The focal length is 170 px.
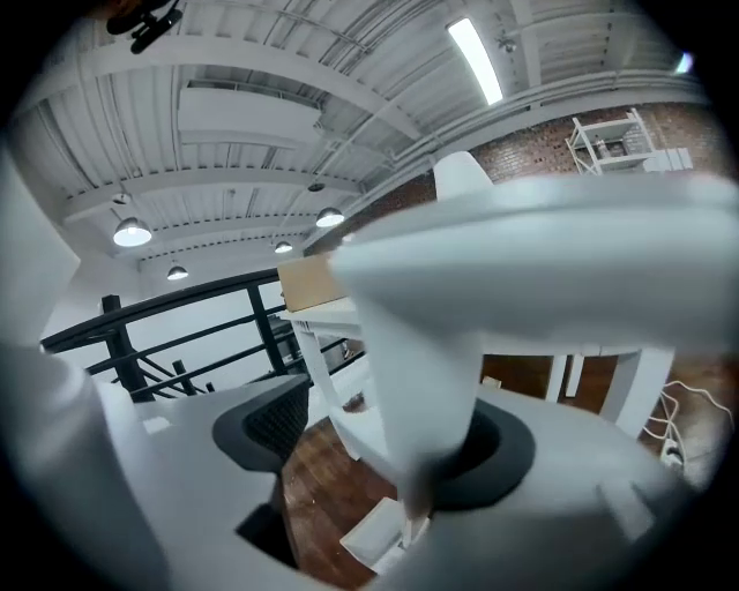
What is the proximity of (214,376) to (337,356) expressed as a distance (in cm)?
407.8

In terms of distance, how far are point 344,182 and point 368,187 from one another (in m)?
0.62

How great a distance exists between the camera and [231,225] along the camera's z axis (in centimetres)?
342.6

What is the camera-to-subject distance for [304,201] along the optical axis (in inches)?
156.71

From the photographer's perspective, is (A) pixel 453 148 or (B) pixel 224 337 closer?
(A) pixel 453 148

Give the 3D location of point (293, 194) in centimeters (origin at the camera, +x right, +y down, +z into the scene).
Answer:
(-163.6, -219.2, 350.1)

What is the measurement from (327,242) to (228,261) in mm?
3212

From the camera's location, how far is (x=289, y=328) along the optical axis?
5942mm

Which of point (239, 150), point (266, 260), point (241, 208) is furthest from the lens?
point (266, 260)

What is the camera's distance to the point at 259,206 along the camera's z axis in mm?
3435

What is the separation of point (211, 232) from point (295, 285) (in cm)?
449.7

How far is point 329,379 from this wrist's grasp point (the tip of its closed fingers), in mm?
573

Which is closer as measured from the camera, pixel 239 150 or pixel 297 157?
pixel 239 150

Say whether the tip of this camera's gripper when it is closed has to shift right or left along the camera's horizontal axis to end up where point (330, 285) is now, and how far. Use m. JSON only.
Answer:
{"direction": "left", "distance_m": 0.089}

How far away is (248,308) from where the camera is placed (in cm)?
487.4

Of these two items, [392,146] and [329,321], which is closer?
[329,321]

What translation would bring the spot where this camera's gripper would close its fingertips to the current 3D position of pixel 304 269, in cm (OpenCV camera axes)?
(-15.7, -11.0, 34.0)

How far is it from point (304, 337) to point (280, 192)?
3.85 metres

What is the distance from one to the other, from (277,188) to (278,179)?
68.1 centimetres

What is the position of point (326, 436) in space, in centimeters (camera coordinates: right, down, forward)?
(-22.4, 82.7, 80.1)

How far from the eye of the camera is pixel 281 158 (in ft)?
7.39

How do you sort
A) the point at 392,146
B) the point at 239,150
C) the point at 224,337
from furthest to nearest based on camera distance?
the point at 224,337, the point at 392,146, the point at 239,150

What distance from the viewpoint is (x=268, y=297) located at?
5.35 m

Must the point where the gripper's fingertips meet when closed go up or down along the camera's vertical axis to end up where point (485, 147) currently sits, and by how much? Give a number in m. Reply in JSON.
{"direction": "up", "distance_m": 2.296}

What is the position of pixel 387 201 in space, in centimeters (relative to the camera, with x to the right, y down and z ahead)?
(46.4, -193.4, 350.4)

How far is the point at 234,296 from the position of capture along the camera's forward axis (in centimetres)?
459.8

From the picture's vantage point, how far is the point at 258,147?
181.7 cm
